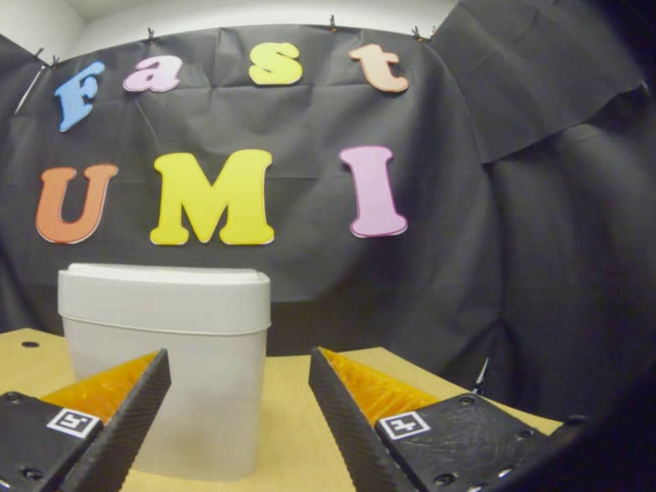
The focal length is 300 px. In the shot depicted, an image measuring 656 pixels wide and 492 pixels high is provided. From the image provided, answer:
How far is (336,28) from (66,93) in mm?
1171

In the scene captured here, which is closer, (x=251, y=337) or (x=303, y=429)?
(x=251, y=337)

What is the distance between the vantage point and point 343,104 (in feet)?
2.792

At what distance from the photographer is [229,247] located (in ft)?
2.451

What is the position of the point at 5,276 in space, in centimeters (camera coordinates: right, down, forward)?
(-106.7, 15.5, 52.1)

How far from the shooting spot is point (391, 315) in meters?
0.814

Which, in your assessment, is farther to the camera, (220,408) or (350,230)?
(350,230)

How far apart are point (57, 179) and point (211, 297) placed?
0.937 m

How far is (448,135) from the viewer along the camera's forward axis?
0.863 metres

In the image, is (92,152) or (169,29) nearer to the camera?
(92,152)

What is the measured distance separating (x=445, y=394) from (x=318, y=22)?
150.9 centimetres

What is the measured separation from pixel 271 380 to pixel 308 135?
762mm

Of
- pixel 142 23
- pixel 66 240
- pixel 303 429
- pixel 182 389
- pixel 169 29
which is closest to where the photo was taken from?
pixel 182 389

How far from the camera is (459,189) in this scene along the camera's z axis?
86.0cm

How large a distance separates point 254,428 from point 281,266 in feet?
1.786

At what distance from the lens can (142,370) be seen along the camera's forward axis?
111 millimetres

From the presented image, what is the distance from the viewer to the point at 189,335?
215 mm

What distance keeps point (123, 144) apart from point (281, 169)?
529 mm

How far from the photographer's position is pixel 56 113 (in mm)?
635

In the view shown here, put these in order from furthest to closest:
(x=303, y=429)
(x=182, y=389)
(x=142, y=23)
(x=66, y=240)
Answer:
(x=142, y=23) → (x=66, y=240) → (x=303, y=429) → (x=182, y=389)

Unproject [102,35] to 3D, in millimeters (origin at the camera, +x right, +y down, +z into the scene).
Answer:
(-1203, -1449, 870)

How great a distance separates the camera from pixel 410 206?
0.831m

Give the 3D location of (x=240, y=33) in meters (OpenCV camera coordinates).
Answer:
(-0.271, -0.951, 0.819)
